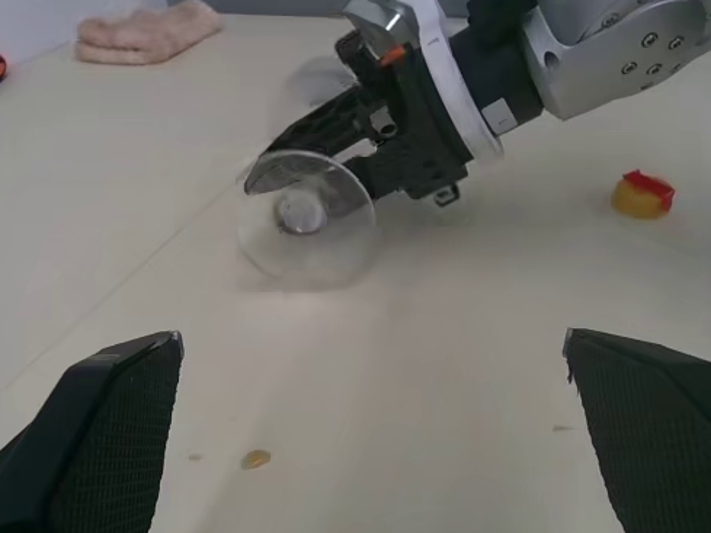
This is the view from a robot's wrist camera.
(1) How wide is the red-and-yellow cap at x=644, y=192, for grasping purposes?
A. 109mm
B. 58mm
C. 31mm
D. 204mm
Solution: C. 31mm
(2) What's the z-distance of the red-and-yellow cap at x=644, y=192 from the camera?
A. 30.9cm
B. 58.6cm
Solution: A. 30.9cm
